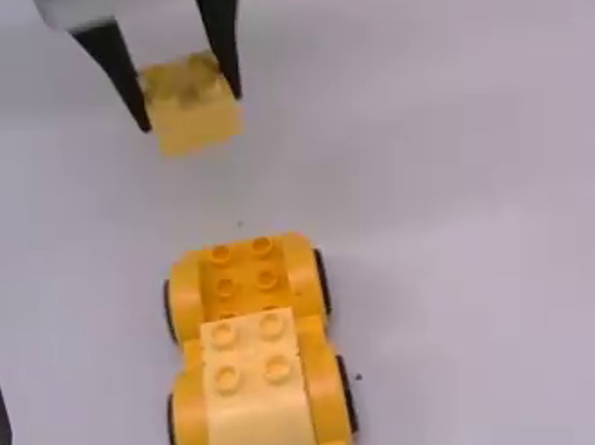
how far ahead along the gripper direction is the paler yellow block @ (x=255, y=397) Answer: around 9.3 centimetres
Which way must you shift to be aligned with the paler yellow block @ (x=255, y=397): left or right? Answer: left
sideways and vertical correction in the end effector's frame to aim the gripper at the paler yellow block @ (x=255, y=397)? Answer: 3.0 centimetres to the left, 9.5 centimetres down
